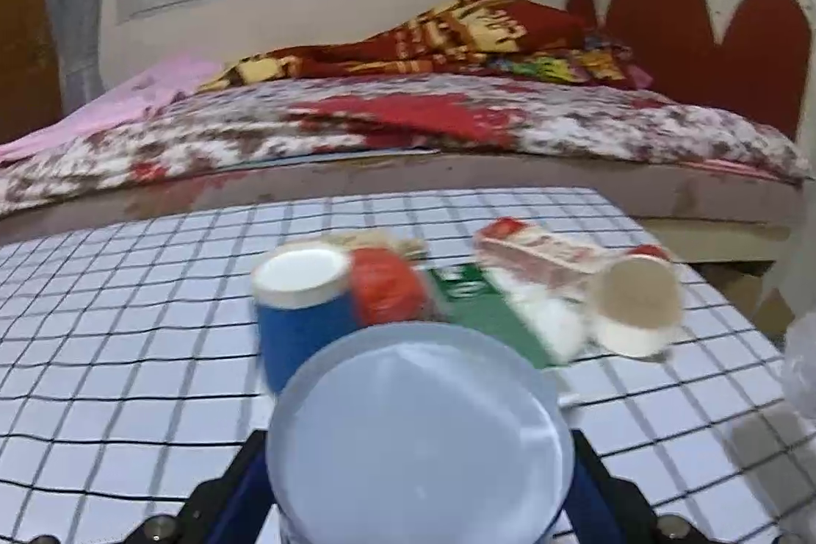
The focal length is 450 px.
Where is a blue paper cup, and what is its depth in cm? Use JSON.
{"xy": [302, 292], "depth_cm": 20.2}
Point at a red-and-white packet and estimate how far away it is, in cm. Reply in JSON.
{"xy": [559, 262], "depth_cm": 32.3}
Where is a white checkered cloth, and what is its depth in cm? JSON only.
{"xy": [61, 385], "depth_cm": 25.0}
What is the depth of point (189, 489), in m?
0.20
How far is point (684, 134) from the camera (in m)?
0.65
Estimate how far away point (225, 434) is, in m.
0.23
